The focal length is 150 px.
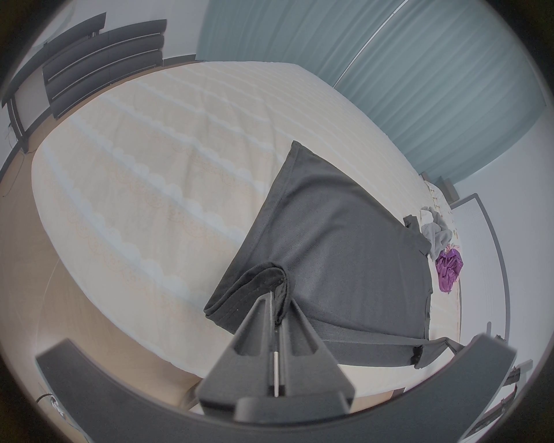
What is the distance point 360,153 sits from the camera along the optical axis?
0.421m

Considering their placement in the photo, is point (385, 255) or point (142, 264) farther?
point (385, 255)

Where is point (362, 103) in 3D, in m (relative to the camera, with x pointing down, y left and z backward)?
(-1.086, -0.794, -1.031)

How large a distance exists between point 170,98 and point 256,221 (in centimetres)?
29.7

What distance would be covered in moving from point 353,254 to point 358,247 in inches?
0.84

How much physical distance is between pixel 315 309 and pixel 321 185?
7.39 inches

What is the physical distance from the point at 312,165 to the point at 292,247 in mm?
159

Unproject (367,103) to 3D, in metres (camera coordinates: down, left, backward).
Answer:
(-1.079, -0.838, -1.011)

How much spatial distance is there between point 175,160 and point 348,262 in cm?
28.0

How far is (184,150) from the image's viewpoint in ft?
0.565

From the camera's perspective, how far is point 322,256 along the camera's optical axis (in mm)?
192

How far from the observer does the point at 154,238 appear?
12.3 cm

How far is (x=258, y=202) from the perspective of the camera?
0.628ft

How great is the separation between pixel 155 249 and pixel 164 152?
5.06 inches

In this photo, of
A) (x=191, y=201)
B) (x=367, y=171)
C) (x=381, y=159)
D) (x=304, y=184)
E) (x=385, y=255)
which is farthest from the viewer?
(x=381, y=159)

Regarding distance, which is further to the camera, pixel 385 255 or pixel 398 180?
pixel 398 180

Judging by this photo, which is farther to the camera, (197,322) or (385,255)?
(385,255)

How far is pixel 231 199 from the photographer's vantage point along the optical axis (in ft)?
0.582

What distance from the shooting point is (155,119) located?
0.557ft

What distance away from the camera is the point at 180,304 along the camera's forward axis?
0.115 m

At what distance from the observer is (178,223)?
0.140 meters

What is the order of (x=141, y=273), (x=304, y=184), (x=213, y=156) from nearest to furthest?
(x=141, y=273)
(x=213, y=156)
(x=304, y=184)

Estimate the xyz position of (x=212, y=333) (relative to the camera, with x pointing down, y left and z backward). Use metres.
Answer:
(0.108, 0.061, -0.116)
